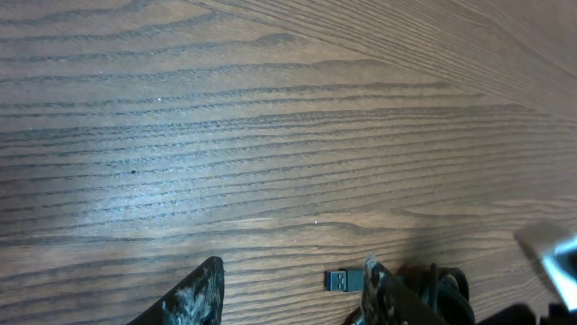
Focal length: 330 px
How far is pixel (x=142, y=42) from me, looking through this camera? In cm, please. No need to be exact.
~16 cm.
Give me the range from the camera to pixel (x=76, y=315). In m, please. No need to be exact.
~0.14 m.
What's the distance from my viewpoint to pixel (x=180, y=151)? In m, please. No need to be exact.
~0.17 m.
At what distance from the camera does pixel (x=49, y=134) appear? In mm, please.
~138 mm.
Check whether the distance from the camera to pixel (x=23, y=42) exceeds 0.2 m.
No.
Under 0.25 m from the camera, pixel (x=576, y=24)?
No.
